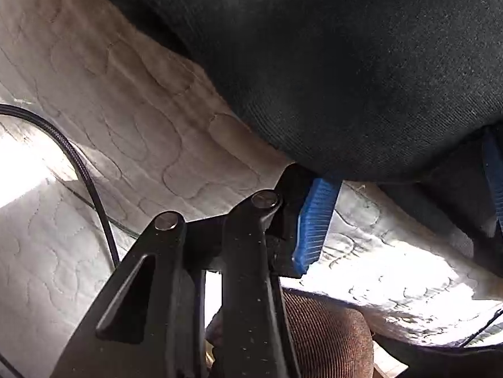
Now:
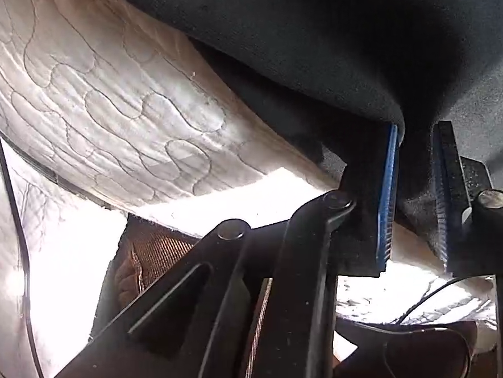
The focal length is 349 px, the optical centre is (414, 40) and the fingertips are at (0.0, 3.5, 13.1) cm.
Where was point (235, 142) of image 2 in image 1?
[383, 230]
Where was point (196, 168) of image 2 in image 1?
[340, 250]
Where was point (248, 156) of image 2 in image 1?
[390, 239]
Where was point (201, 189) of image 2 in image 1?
[338, 264]
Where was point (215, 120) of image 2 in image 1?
[372, 218]
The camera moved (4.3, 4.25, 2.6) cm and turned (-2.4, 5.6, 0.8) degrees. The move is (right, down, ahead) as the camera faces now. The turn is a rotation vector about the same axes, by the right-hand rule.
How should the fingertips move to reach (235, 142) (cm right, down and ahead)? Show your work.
Match in image 1: (383, 230)
Lens distortion: too large to triangulate
Depth ≈ 12.2 cm
Right of the camera ≈ -7.1 cm
Down from the camera ≈ 4.0 cm
Offset = (right, down, depth) - fingertips = (-7.1, 4.0, 12.2) - (0.0, 3.5, 13.1) = (-7.1, 0.5, -0.9) cm
Between the fingers? no
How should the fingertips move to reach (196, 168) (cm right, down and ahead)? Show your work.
Match in image 1: (340, 250)
Lens distortion: too large to triangulate
Depth ≈ 11.7 cm
Right of the camera ≈ -9.0 cm
Down from the camera ≈ 5.3 cm
Offset = (right, down, depth) - fingertips = (-9.0, 5.3, 11.7) - (0.0, 3.5, 13.1) = (-9.0, 1.8, -1.4) cm
Between the fingers? no
